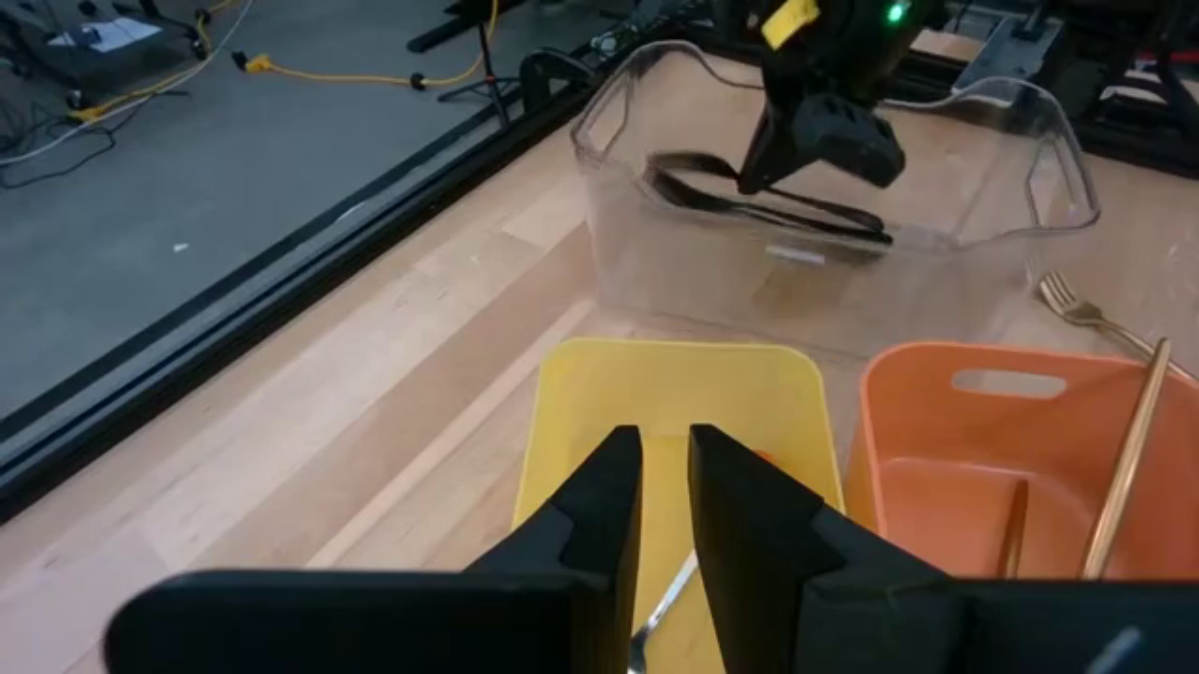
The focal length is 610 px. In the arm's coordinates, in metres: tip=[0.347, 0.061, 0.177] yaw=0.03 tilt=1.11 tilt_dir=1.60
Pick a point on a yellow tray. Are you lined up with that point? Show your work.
Yellow tray: at (619, 405)
Spot straight below the gripper: below the image
Gap right in the image: about -0.004 m
Gap up in the image: about 0.130 m
Image right, in the arm's axes = (cos(yaw), sin(yaw)) = (cos(0.03), sin(0.03)) = (1.000, 0.030)
Image up, in the arm's axes = (-sin(yaw), cos(yaw)) = (-0.030, 1.000)
Move = gap right * image right + gap up * image up = -0.004 * (1.000, 0.030) + 0.130 * (-0.030, 1.000) = (-0.008, 0.130) m
Goal = tip + move = (0.347, 0.061) + (-0.008, 0.130) = (0.339, 0.191) m
Distance to move = sqrt((-0.008)^2 + 0.130^2) = 0.130 m
Lined up (within 0.02 m)? 0.130 >= 0.02, so no
